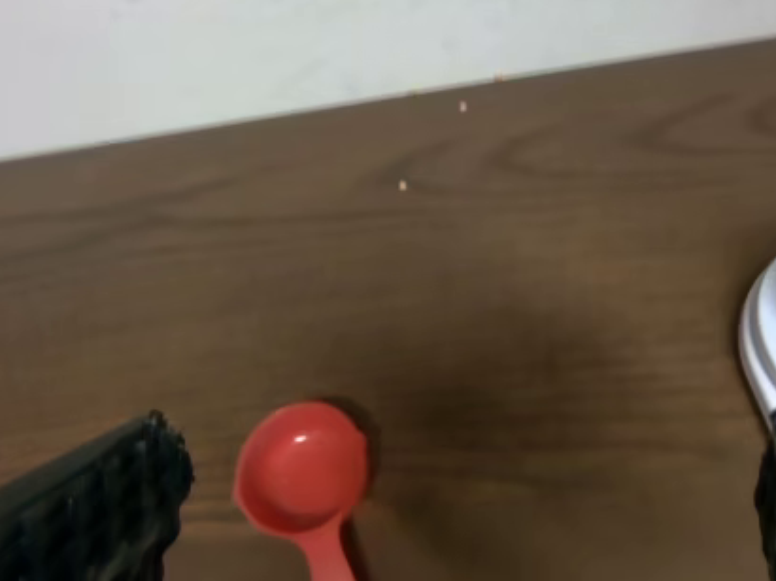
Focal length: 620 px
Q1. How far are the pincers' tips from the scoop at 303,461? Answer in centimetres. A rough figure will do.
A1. Roughly 25cm

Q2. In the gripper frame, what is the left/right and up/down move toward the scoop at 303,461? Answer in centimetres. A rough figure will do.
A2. 9cm to the left and 17cm down

